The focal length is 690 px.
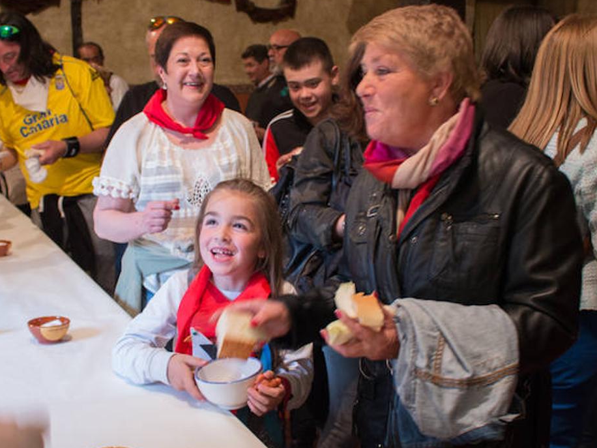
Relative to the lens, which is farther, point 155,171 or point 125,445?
point 155,171

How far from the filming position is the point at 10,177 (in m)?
4.78

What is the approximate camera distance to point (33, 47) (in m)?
3.49

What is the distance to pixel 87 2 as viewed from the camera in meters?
6.61

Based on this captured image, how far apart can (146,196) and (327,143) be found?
2.14ft

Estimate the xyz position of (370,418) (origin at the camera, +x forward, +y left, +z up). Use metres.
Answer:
(1.58, -0.16, -0.44)

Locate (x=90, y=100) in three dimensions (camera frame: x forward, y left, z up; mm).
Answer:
(3593, 1097, 652)

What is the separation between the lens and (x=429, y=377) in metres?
1.27

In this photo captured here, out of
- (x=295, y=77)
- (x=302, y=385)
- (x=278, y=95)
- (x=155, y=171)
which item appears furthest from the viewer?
(x=278, y=95)

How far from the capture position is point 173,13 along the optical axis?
7055 mm

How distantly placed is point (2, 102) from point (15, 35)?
390mm

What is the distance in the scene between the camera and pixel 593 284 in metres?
2.20

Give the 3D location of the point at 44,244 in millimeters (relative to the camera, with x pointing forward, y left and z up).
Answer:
(3201, 1186, -97)

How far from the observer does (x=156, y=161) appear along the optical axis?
2.37m

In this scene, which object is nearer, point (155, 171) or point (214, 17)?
point (155, 171)

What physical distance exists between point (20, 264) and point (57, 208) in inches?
29.2

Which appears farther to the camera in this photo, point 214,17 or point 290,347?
point 214,17

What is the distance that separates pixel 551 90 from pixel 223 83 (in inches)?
215

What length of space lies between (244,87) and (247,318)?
6.22 meters

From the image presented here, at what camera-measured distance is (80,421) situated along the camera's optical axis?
155 centimetres

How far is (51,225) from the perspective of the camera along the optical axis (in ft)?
11.8

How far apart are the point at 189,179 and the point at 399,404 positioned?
1.26 m

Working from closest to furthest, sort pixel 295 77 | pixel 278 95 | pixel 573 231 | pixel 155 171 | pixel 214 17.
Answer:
pixel 573 231 < pixel 155 171 < pixel 295 77 < pixel 278 95 < pixel 214 17
